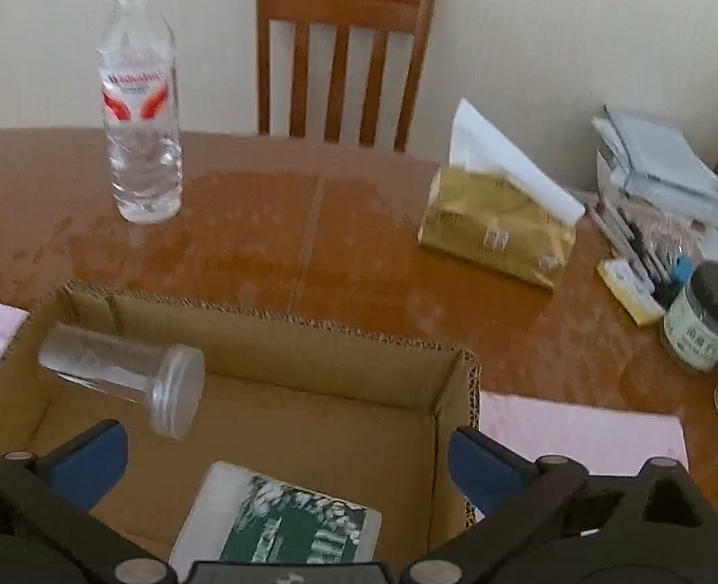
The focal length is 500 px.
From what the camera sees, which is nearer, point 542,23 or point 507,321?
point 507,321

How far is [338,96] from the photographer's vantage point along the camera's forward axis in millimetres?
1063

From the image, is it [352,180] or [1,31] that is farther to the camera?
[1,31]

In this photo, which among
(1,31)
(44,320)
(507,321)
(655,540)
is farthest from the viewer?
(1,31)

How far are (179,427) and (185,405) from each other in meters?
0.01

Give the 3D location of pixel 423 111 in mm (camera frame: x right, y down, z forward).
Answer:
(162, -431, 1139)

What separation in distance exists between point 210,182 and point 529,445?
36.6cm

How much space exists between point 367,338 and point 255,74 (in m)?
1.01

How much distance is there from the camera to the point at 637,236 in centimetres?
48.0

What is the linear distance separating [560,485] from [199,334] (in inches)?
9.07

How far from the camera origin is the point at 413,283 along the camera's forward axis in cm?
40.0

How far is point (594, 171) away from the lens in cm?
121.3

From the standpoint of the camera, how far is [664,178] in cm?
86.3

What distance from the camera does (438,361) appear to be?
0.884 ft

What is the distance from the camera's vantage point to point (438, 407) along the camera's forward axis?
296 mm

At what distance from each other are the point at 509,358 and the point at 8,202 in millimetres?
490

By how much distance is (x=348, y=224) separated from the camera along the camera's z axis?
1.453 feet

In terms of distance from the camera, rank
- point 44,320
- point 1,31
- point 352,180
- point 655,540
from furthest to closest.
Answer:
1. point 1,31
2. point 352,180
3. point 44,320
4. point 655,540

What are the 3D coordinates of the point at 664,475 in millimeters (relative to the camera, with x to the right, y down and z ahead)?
(60, 33, 78)

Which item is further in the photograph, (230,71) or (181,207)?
(230,71)

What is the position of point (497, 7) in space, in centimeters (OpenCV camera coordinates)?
(32.4, -62.3, 94.2)

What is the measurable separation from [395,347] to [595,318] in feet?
0.77

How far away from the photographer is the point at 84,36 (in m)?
0.98
